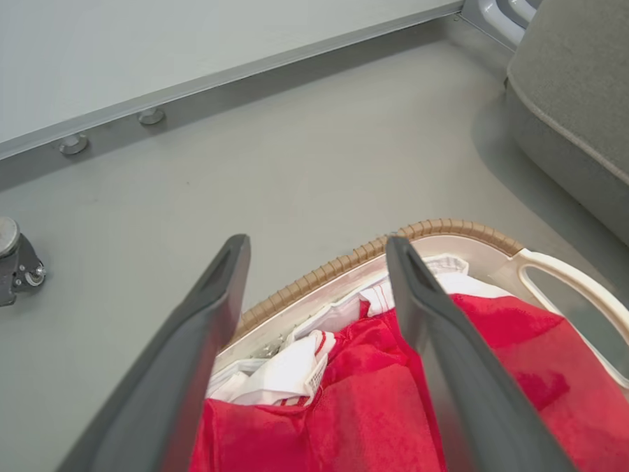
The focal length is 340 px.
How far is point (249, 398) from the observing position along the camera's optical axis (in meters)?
0.209

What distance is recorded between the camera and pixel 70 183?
0.430 m

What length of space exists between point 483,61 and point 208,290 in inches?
26.67

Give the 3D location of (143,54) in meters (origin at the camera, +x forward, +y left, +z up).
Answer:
(0.367, 0.190, 0.202)

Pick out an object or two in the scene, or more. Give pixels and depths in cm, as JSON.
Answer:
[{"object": "clothing", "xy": [364, 421], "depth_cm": 20.2}]

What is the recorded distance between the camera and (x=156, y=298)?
1.184ft

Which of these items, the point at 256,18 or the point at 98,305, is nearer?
the point at 98,305

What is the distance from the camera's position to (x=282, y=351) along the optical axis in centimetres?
23.3

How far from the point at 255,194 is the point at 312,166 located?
8.8 centimetres

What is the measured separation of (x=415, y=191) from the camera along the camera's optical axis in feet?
1.453

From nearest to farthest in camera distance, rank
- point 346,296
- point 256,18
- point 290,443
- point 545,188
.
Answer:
point 290,443 < point 346,296 < point 256,18 < point 545,188

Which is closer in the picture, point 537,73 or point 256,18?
point 537,73

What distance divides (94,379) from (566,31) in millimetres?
558

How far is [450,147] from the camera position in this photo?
0.484 metres

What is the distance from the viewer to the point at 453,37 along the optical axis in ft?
2.032

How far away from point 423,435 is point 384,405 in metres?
0.026

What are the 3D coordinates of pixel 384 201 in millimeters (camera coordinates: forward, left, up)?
(433, -88, 44)

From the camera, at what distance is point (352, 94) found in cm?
53.2
